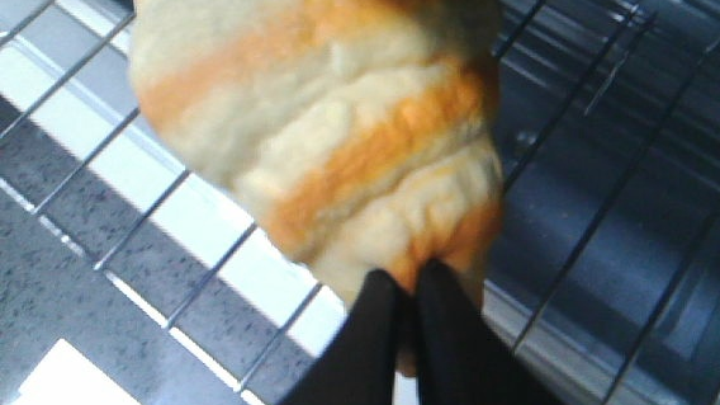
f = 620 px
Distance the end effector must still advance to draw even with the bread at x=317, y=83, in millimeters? Around 14mm forward.
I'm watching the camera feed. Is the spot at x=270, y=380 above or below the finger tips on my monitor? In the picture, the spot at x=270, y=380 is below the finger tips.
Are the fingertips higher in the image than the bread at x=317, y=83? No.
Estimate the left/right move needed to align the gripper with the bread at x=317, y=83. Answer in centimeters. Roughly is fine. 2cm to the left, roughly.
